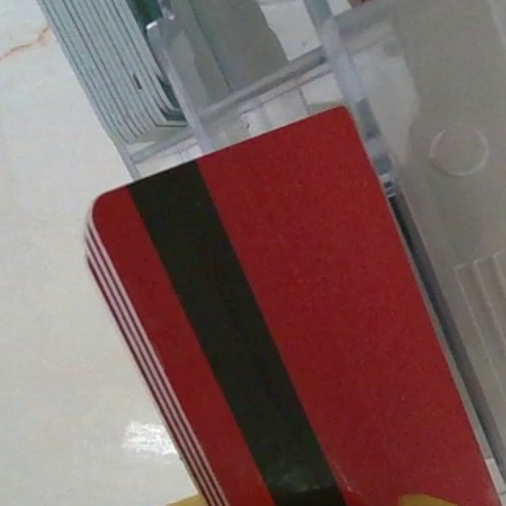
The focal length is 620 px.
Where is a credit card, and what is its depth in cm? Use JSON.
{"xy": [253, 270], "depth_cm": 7.8}
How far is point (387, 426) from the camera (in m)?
0.087
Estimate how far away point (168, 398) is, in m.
0.076
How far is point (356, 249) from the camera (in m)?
0.084
